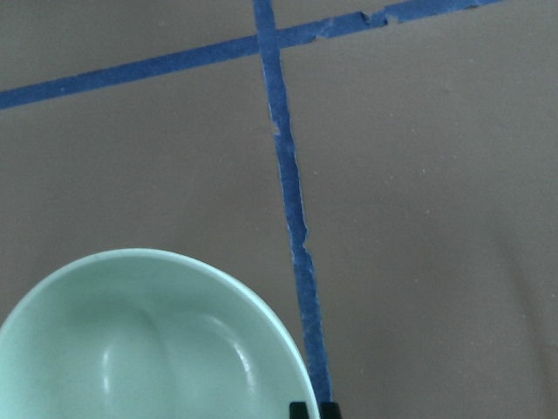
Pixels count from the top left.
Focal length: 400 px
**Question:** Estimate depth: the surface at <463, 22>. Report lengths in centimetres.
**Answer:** Estimated at 19.0 centimetres.

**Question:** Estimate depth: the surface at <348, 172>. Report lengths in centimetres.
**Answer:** Estimated at 19.5 centimetres.

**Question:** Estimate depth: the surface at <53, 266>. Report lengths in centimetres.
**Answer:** Estimated at 21.5 centimetres.

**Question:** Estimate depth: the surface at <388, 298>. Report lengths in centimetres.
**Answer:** Estimated at 19.0 centimetres.

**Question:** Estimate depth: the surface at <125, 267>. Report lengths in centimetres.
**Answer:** Estimated at 17.5 centimetres.

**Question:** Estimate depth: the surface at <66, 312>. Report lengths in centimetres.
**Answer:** Estimated at 17.9 centimetres.

